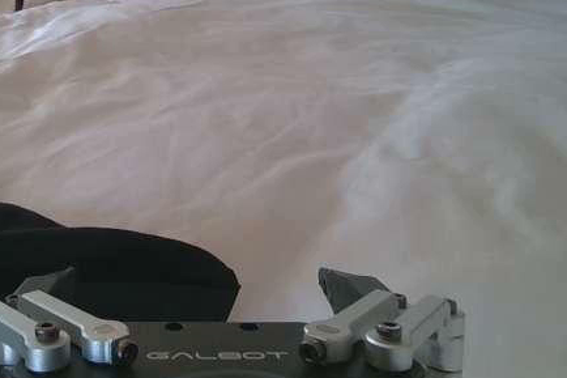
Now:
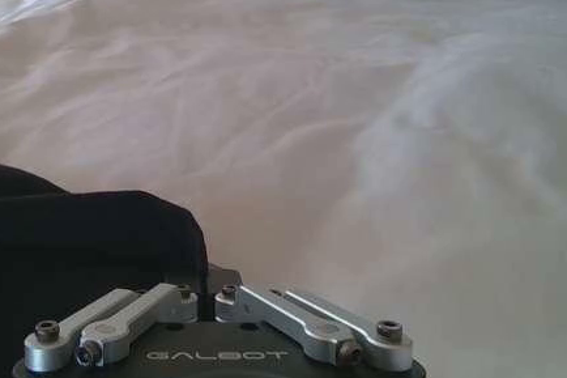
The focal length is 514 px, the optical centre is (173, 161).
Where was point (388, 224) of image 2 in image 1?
[367, 255]
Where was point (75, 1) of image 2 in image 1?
[80, 34]
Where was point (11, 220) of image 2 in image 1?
[6, 256]
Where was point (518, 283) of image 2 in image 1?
[487, 313]
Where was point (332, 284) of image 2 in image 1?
[309, 315]
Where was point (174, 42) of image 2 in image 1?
[173, 73]
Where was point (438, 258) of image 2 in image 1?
[412, 289]
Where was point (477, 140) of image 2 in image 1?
[460, 170]
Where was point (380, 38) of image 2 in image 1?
[375, 65]
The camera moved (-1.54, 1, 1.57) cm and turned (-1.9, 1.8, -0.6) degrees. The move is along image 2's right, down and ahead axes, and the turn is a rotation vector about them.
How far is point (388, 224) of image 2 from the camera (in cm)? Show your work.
In image 1: (367, 255)
Lens distortion: small
With the camera's turn undone = (367, 255) rotated by (1.9, -1.8, 0.6) degrees = (347, 238)
Disparity in x = 347 − 388 = -41 px
Pixels from centre = 347 − 173 = 174 px
Depth = (focal length × move right − pixels from centre × move ahead) / disparity = (514 × (-1.54) − 174 × 1.57) / (-41) = (-791.56 − 273.18) / (-41) = -1064.74 / (-41) = 26.0 cm
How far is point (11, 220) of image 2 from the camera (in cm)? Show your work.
In image 1: (6, 256)
Lens distortion: small
With the camera's turn undone = (6, 256) rotated by (1.9, -1.8, 0.6) degrees = (-12, 238)
Disparity in x = -12 − 11 = -23 px
Pixels from centre = -12 − 173 = -185 px
Depth = (focal length × move right − pixels from centre × move ahead) / disparity = (514 × (-1.54) − (-185) × 1.57) / (-23) = (-791.56 − (-290.45)) / (-23) = -501.11 / (-23) = 21.8 cm
